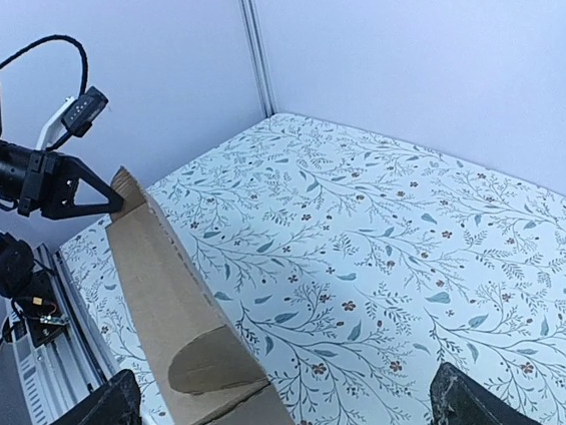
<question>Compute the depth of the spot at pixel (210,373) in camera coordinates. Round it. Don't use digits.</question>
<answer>seventeen centimetres</answer>
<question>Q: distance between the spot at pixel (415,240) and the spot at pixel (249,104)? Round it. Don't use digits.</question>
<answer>sixty-six centimetres</answer>
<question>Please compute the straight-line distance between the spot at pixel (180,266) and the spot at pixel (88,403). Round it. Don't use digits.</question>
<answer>nineteen centimetres</answer>
